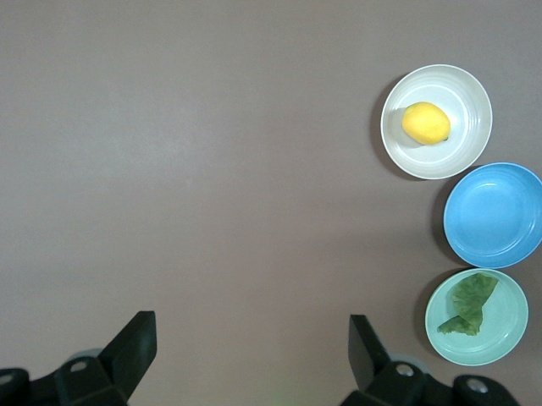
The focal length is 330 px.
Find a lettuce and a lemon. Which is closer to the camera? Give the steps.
Lettuce: at (467, 304), depth ≈ 62.8 cm
Lemon: at (424, 123), depth ≈ 53.3 cm
Depths: 53.3 < 62.8
Closer: lemon
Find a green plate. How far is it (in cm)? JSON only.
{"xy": [507, 334], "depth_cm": 64.4}
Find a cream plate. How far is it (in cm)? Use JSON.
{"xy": [469, 149], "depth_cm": 58.5}
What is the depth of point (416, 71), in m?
0.559
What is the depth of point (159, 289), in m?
0.629
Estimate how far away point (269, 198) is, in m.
0.609
